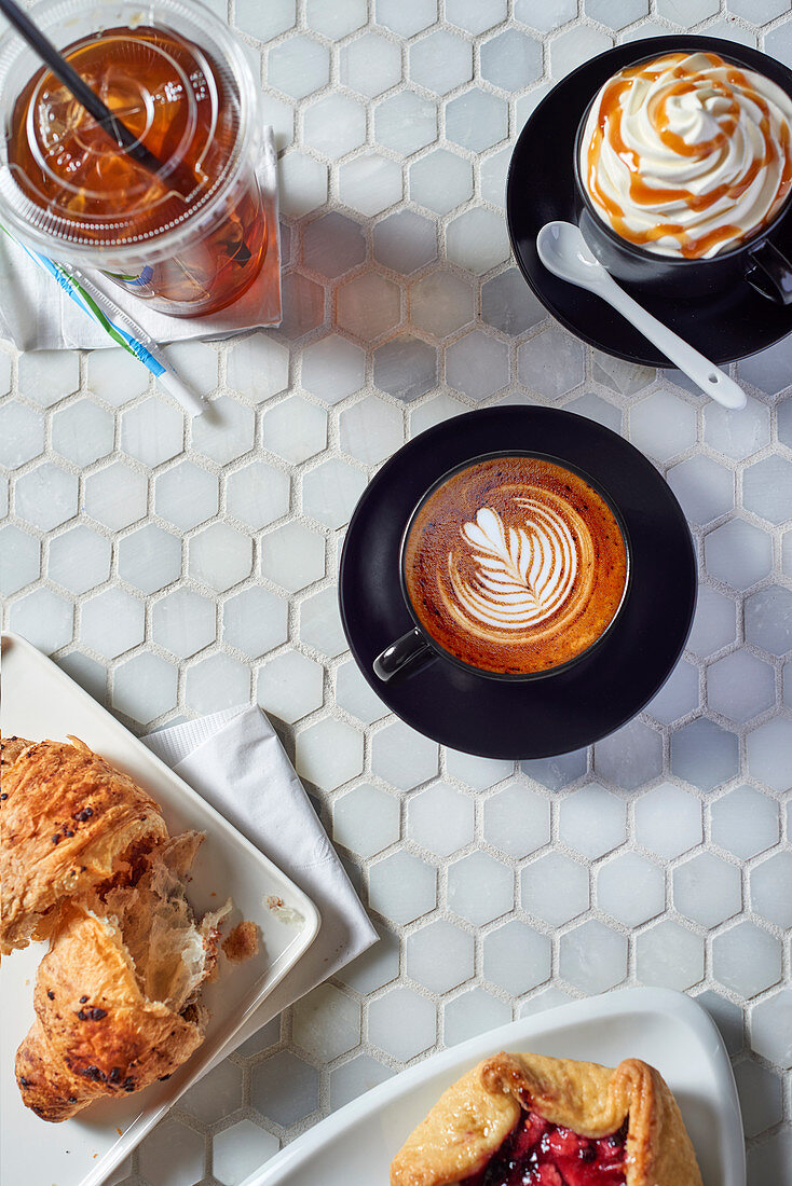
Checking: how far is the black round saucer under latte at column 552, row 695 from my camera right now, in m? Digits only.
0.605
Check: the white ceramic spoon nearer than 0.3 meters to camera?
no
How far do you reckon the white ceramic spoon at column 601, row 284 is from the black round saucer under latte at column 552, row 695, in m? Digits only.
0.175
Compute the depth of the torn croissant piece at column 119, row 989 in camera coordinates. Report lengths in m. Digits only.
0.588
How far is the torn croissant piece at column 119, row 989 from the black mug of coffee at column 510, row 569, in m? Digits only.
0.240
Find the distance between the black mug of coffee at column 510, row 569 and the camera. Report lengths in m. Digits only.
0.594
